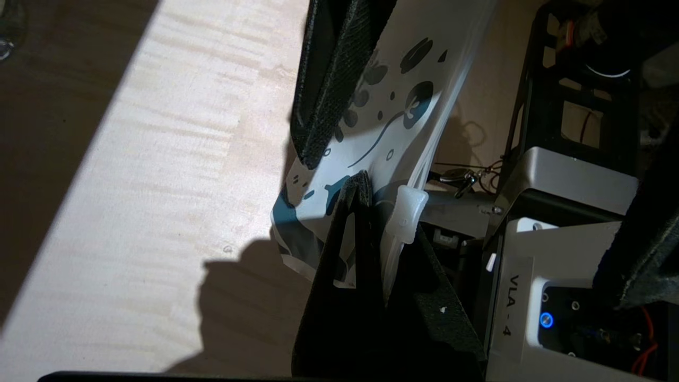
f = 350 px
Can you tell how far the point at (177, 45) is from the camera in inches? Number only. 9.1
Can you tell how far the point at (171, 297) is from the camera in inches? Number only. 7.9
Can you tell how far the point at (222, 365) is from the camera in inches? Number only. 7.9
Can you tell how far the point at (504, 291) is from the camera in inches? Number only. 14.1
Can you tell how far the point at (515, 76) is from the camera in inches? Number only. 50.1
